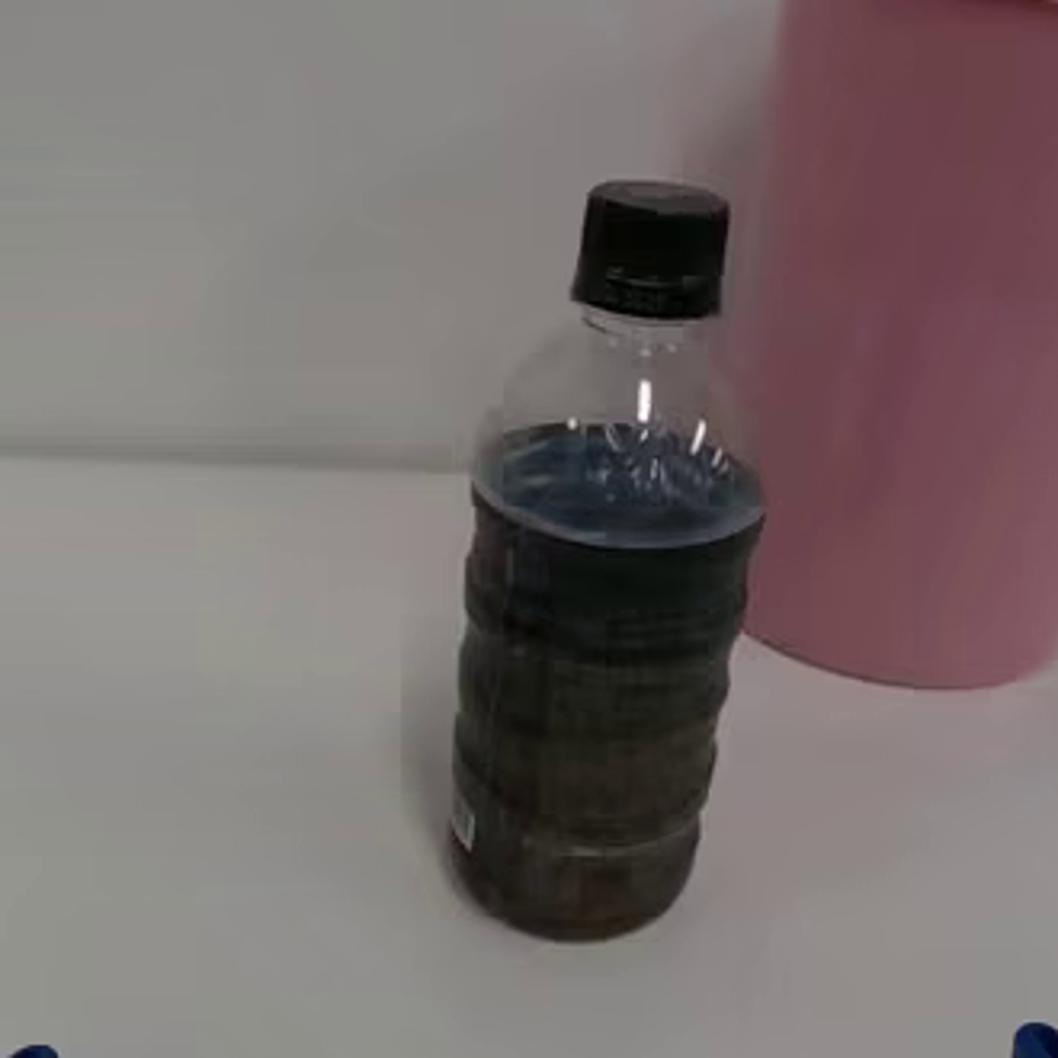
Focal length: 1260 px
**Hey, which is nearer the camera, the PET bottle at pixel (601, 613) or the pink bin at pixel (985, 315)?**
the PET bottle

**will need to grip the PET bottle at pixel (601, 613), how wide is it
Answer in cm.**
6.4 centimeters

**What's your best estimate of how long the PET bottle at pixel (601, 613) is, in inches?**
7.2 inches

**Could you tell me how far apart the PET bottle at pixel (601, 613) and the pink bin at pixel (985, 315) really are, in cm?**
18.9 centimeters

